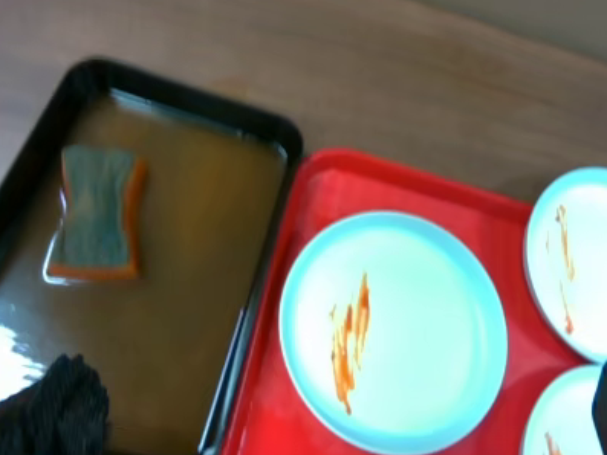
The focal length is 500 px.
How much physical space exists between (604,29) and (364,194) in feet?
1.241

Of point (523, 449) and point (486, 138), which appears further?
point (486, 138)

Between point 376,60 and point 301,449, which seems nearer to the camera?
point 301,449

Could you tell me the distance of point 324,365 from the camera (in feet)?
1.228

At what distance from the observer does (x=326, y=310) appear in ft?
1.277

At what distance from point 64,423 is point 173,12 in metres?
0.463

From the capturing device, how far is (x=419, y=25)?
1.756ft

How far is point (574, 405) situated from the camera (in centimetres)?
39.2

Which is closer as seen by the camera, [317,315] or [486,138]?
[317,315]

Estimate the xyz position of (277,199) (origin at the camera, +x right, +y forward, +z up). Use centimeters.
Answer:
(-2.0, 40.8, 2.3)

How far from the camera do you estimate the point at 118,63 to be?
396mm

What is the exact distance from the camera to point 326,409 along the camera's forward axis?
360mm

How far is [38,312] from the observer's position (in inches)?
13.87

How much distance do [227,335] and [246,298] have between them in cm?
3.0

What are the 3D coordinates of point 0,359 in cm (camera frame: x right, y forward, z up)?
(-19.4, 33.8, -8.5)

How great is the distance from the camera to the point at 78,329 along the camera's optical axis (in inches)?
13.89

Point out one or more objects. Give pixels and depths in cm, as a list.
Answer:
- tray [318,183]: 43.1 cm

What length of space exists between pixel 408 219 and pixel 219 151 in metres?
0.168
